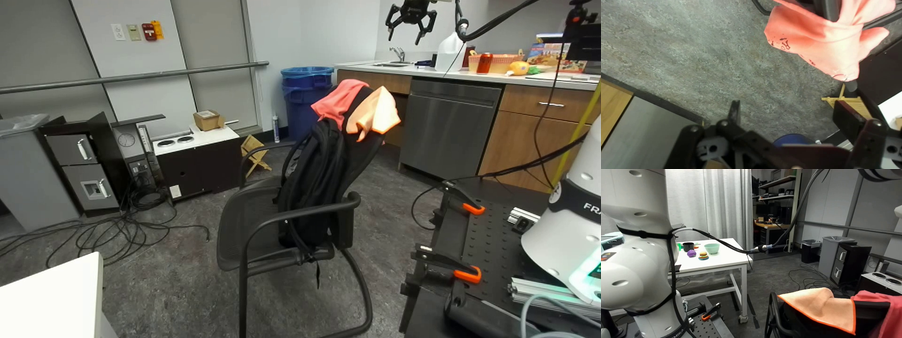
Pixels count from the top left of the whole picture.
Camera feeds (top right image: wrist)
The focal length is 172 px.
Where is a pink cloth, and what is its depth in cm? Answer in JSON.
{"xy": [813, 35], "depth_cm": 29.2}
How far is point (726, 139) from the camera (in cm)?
10.5
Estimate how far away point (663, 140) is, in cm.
121.6
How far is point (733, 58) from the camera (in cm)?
136.5
